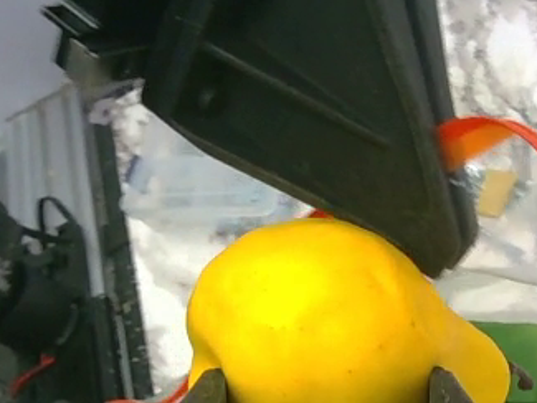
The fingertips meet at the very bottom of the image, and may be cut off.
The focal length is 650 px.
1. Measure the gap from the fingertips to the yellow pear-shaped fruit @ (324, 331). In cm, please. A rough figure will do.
It's 2 centimetres.
